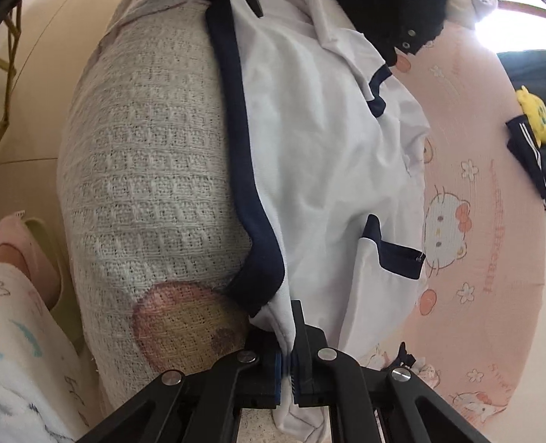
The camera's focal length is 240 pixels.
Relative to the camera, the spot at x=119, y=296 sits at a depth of 60mm.
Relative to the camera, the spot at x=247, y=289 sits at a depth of 83mm.
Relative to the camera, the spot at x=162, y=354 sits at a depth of 67mm.
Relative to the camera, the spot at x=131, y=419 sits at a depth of 39mm.
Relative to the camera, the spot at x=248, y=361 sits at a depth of 67mm.
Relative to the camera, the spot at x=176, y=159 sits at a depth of 71mm.
